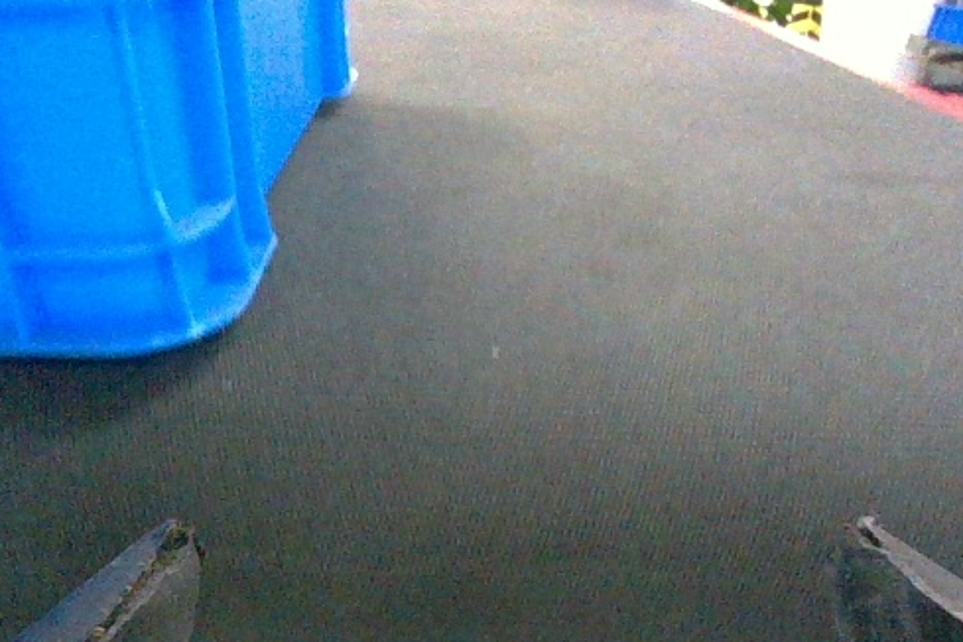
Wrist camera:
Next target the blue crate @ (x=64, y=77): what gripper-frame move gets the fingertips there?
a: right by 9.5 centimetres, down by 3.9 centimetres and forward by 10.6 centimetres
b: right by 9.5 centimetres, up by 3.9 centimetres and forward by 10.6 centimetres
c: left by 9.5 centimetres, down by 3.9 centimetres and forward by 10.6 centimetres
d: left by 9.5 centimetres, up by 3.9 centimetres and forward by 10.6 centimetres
d: left by 9.5 centimetres, up by 3.9 centimetres and forward by 10.6 centimetres
